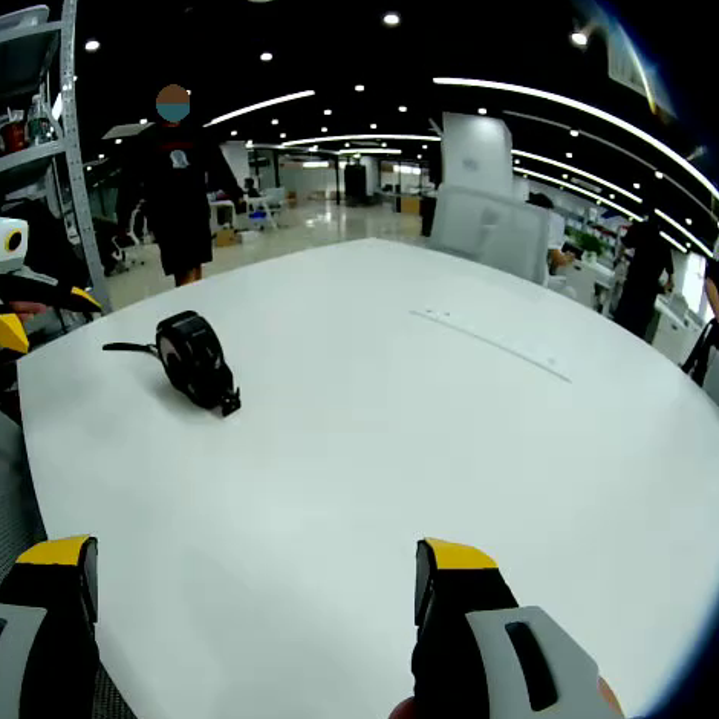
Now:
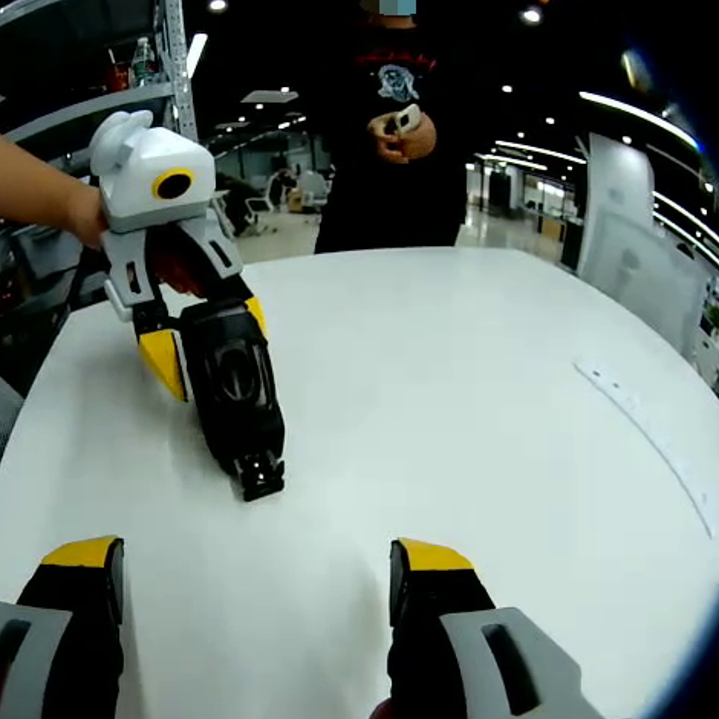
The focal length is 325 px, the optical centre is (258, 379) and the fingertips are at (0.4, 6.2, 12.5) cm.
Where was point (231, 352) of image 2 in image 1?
[199, 336]
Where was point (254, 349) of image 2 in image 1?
[210, 333]
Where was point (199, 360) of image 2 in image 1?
[183, 345]
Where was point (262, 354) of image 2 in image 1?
[213, 336]
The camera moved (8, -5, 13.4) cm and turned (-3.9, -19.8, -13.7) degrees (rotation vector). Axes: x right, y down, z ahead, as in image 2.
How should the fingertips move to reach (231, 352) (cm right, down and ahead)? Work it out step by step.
In image 1: (199, 336)
Lens distortion: small
With the camera's turn undone = (199, 336) rotated by (3.9, 19.8, 13.7) degrees = (326, 314)
Parallax in x = 326 - 231 = 95 px
Pixels from centre = 326 - 258 = 68 px
Depth = (focal length × move right - pixels from centre × move ahead) / parallax = (325 × 8 - 68 × 13.4) / 95 = (2600 - 911.2) / 95 = 1688.8 / 95 = 17.8 cm
Right of the camera = (x - centre x) × depth / focal length = (231 - 258) × 17.8 / 325 = -1.5 cm
Down from the camera = (y - centre y) × depth / focal length = (352 - 379) × 17.8 / 325 = -1.5 cm
From the fingertips = (right, down, depth) - fingertips = (-1.5, -1.5, 17.8) - (0.4, 6.2, 12.5) = (-1.9, -7.7, 5.3) cm
Would the fingertips close on that exact spot? no
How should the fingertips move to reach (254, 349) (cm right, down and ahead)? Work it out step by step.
In image 1: (210, 333)
Lens distortion: small
With the camera's turn undone = (210, 333) rotated by (3.9, 19.8, 13.7) degrees = (338, 313)
Parallax in x = 338 - 254 = 84 px
Pixels from centre = 338 - 258 = 80 px
Depth = (focal length × move right - pixels from centre × move ahead) / parallax = (325 × 8 - 80 × 13.4) / 84 = (2600 - 1072) / 84 = 1528 / 84 = 18.2 cm
Right of the camera = (x - centre x) × depth / focal length = (254 - 258) × 18.2 / 325 = -0.2 cm
Down from the camera = (y - centre y) × depth / focal length = (349 - 379) × 18.2 / 325 = -1.7 cm
From the fingertips = (right, down, depth) - fingertips = (-0.2, -1.7, 18.2) - (0.4, 6.2, 12.5) = (-0.6, -7.9, 5.7) cm
Would the fingertips close on that exact spot? no
